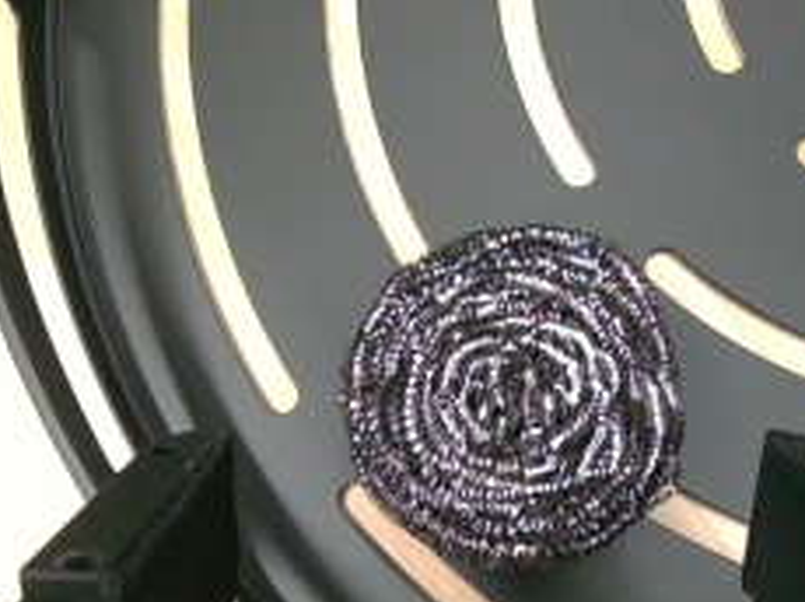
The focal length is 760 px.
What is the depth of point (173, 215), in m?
0.173
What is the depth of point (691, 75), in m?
0.166
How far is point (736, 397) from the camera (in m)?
0.157
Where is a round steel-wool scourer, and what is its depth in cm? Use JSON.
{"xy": [509, 372], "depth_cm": 12.2}
